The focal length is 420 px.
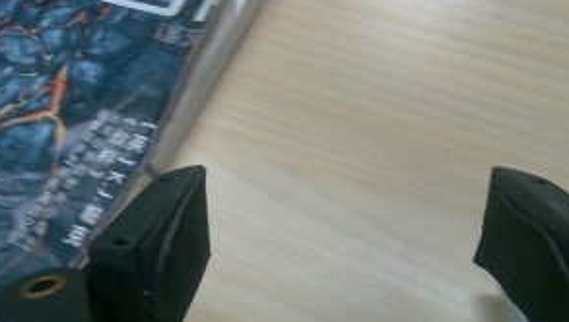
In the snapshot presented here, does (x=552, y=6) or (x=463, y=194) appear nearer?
(x=463, y=194)

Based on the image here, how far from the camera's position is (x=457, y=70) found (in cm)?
19.9

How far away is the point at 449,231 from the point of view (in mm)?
163

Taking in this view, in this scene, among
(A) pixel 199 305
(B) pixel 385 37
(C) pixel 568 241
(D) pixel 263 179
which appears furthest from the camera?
(B) pixel 385 37

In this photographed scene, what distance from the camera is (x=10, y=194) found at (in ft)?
0.57

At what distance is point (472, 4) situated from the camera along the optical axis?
0.716ft

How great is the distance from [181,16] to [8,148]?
0.317 ft

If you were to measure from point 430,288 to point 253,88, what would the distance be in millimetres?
117

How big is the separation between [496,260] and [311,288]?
0.08 metres

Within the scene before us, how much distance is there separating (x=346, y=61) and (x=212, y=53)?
0.07 meters

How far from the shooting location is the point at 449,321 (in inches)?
5.85

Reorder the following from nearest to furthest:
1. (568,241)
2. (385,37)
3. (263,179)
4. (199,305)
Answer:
(568,241) → (199,305) → (263,179) → (385,37)

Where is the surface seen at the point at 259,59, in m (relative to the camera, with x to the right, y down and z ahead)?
(-0.012, -0.050, 0.210)

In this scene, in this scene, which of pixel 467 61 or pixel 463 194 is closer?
pixel 463 194

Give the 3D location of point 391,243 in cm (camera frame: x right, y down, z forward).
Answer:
(4.2, 3.2, 16.2)

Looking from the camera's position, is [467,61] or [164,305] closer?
[164,305]

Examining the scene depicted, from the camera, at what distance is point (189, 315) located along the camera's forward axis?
0.15 m

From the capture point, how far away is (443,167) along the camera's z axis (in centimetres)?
17.6

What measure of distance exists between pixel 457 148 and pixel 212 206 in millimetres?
107

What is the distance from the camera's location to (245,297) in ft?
0.51

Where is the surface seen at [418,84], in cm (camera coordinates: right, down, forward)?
(6.4, -3.6, 19.7)

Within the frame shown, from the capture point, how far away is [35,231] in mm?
165

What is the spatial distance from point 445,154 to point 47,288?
155 mm
